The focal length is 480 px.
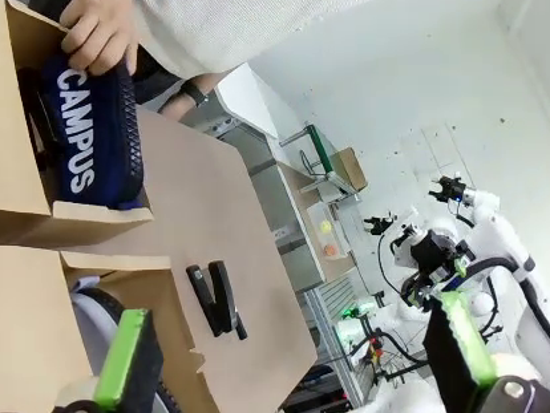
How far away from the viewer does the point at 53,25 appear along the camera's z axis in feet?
1.63

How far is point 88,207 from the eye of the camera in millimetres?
438

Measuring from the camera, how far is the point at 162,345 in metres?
0.54

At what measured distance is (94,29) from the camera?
48.7 cm

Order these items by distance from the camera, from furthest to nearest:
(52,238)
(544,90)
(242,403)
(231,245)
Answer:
1. (544,90)
2. (231,245)
3. (242,403)
4. (52,238)

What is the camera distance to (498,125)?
3.40 meters

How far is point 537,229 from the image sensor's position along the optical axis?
3249mm

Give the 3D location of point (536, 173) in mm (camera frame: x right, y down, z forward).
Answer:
(1980, -238, 3285)

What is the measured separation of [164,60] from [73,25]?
351 millimetres

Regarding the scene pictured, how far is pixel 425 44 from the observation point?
3618 mm

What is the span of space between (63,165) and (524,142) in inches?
141.13

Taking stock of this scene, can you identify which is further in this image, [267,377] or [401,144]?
[401,144]

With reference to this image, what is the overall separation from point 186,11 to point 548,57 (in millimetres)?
3283

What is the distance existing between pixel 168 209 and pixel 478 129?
10.680 feet

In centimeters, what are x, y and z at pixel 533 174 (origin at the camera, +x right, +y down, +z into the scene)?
(195.8, -22.8, 329.1)

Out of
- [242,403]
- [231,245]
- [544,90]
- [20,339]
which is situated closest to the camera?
[20,339]

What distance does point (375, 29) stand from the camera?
3313 millimetres

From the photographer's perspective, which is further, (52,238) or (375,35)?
(375,35)

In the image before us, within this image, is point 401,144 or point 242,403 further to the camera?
point 401,144

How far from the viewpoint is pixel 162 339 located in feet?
1.78

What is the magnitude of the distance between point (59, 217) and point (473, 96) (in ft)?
11.93

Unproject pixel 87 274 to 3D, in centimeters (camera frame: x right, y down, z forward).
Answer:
(-17.0, 6.3, 41.3)

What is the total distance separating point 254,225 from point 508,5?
10.987 ft
